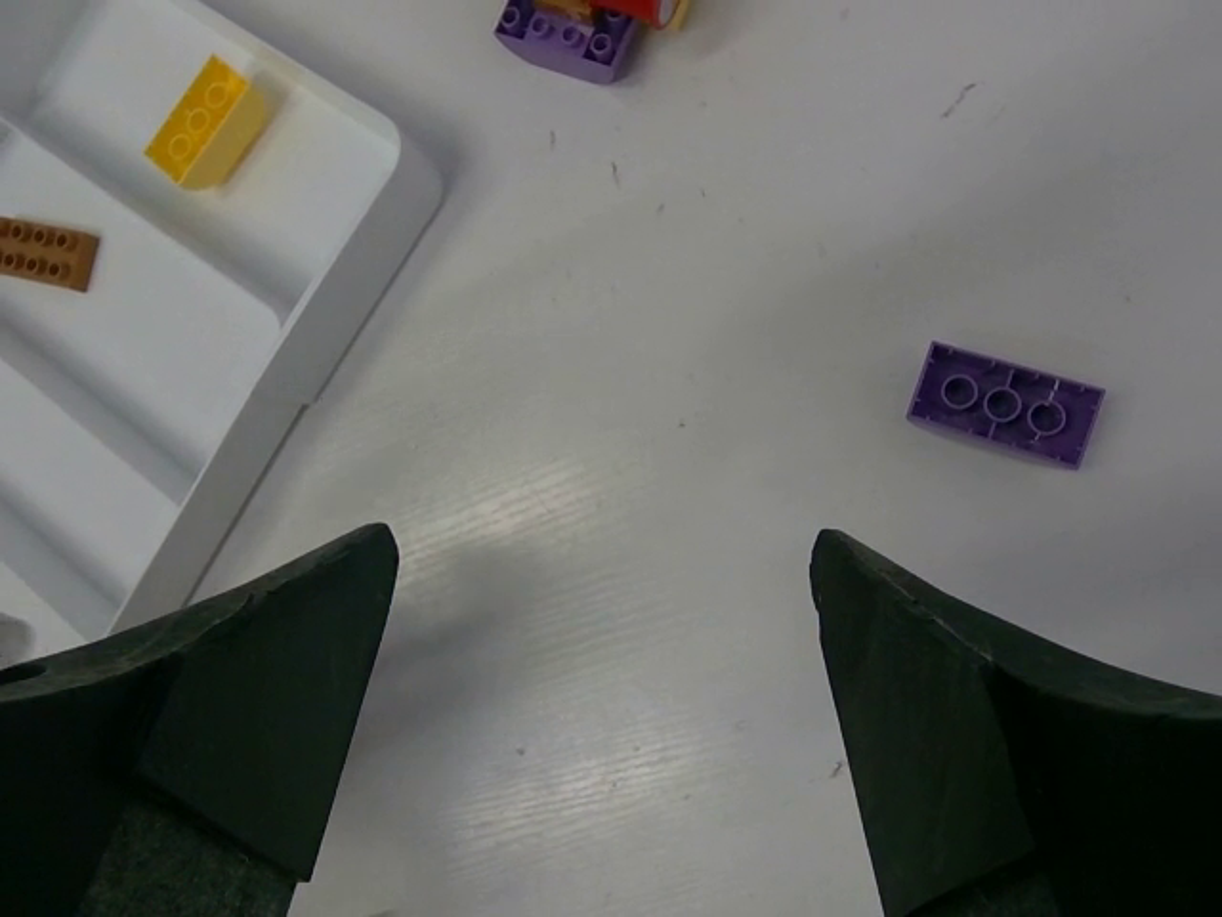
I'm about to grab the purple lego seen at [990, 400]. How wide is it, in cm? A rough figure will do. Around 3 cm, I'd say.
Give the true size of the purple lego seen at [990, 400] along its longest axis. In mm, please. Maybe 63 mm.
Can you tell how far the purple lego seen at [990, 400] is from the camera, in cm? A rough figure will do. Estimated at 29 cm.
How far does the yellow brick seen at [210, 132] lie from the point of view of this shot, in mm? I'd say 370 mm.
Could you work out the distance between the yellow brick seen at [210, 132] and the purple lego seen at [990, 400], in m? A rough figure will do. Roughly 0.38 m in a straight line.
